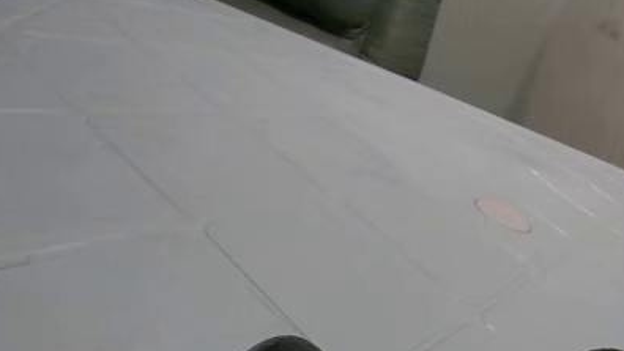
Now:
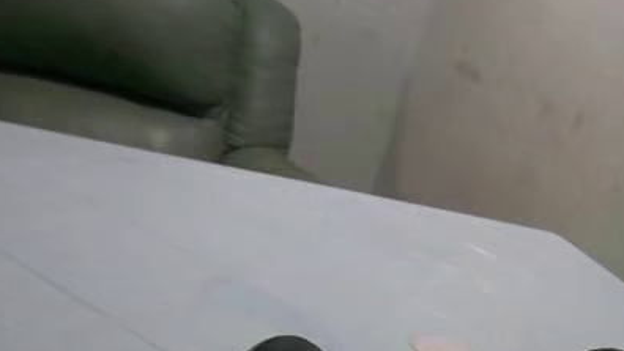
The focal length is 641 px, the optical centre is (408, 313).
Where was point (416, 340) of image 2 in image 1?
[481, 201]
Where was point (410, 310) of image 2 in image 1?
[483, 184]
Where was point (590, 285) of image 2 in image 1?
out of view
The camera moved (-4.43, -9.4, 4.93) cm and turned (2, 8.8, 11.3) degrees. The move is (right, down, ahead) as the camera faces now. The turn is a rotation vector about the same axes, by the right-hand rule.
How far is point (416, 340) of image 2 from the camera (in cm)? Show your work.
Match in image 1: (481, 201)
Lens distortion: small
Corrected for the turn = (481, 201) rotated by (-2, -8.8, -11.3) degrees = (362, 222)
Parallax in y = 222 - 340 = -118 px
Pixels from centre = 222 - 313 = -91 px
Depth = (focal length * move down - pixels from centre * move ahead) / parallax = (641 * (-9.4) - (-91) * 4.93) / (-118) = (-6025.4 - (-448.63)) / (-118) = -5576.77 / (-118) = 47.3 cm
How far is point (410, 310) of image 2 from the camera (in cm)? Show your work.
Match in image 1: (483, 184)
Lens distortion: small
Corrected for the turn = (483, 184) rotated by (-2, -8.8, -11.3) degrees = (360, 205)
Parallax in y = 205 - 310 = -105 px
Pixels from centre = 205 - 313 = -108 px
Depth = (focal length * move down - pixels from centre * move ahead) / parallax = (641 * (-9.4) - (-108) * 4.93) / (-105) = (-6025.4 - (-532.44)) / (-105) = -5492.96 / (-105) = 52.3 cm
